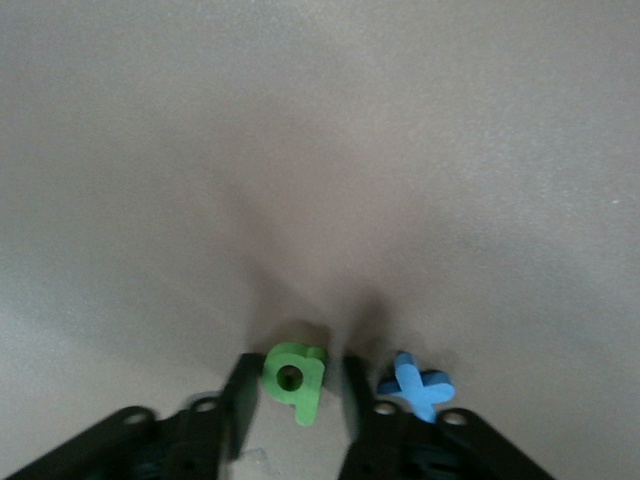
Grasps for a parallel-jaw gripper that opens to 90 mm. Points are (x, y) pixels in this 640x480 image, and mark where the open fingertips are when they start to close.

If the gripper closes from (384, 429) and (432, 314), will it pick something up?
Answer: Yes

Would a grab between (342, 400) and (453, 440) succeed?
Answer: No

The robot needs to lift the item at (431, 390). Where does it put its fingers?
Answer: [[401, 418], [439, 338]]

